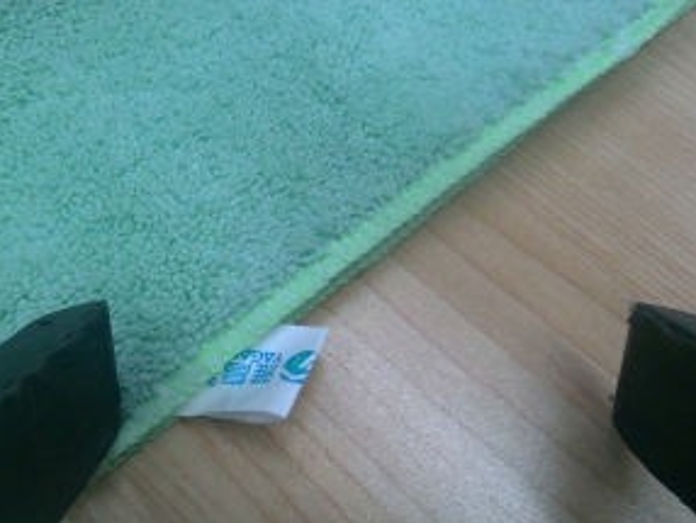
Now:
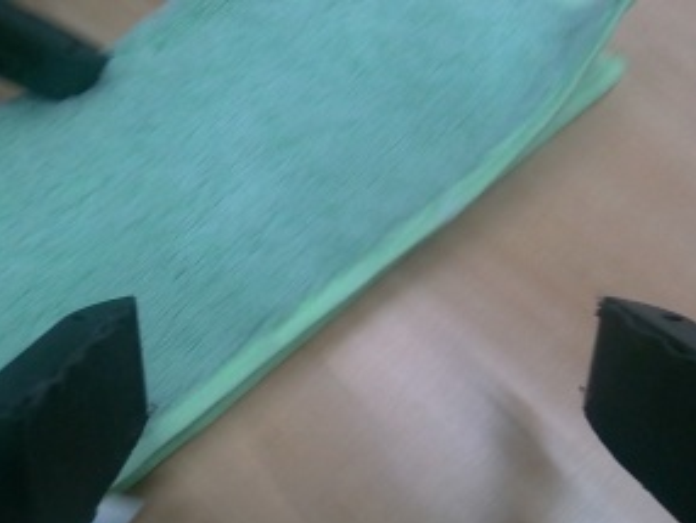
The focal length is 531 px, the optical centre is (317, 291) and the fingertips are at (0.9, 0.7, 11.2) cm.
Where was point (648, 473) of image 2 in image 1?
[688, 489]
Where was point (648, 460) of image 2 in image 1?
[687, 476]
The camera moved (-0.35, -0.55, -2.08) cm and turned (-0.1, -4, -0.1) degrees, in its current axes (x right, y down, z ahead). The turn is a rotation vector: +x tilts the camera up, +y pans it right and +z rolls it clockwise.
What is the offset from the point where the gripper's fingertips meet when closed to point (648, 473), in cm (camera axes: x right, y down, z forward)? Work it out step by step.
Match in image 1: (688, 489)
Lens distortion: small
With the camera's turn undone = (688, 489) rotated by (0.1, 4, 0.1) degrees = (745, 499)
Parallax in x = 745 - 648 = 97 px
Pixels from centre = 745 - 317 = 428 px
Depth = (focal length * move right - pixels from centre * move ahead) / parallax = (531 * (-0.35) - 428 * (-2.08)) / 97 = (-185.85 - (-890.24)) / 97 = 704.39 / 97 = 7.3 cm
Right of the camera = (x - centre x) * depth / focal length = (648 - 317) * 7.3 / 531 = 4.6 cm
Down from the camera = (y - centre y) * depth / focal length = (473 - 291) * 7.3 / 531 = 2.5 cm
From the fingertips = (right, down, depth) - fingertips = (4.6, 2.5, 7.3) - (0.9, 0.7, 11.2) = (3.7, 1.8, -3.9) cm
Would the fingertips close on that exact spot? maybe
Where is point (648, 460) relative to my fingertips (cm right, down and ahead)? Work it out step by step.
Match in image 1: (687, 476)
Lens distortion: small
With the camera's turn undone = (687, 476) rotated by (0.1, 4, 0.1) degrees = (744, 486)
Parallax in x = 744 - 648 = 96 px
Pixels from centre = 744 - 317 = 427 px
Depth = (focal length * move right - pixels from centre * move ahead) / parallax = (531 * (-0.35) - 427 * (-2.08)) / 96 = (-185.85 - (-888.16)) / 96 = 702.31 / 96 = 7.3 cm
Right of the camera = (x - centre x) * depth / focal length = (648 - 317) * 7.3 / 531 = 4.6 cm
Down from the camera = (y - centre y) * depth / focal length = (460 - 291) * 7.3 / 531 = 2.3 cm
From the fingertips = (right, down, depth) - fingertips = (4.6, 2.3, 7.3) - (0.9, 0.7, 11.2) = (3.7, 1.6, -3.9) cm
Would the fingertips close on that exact spot? maybe
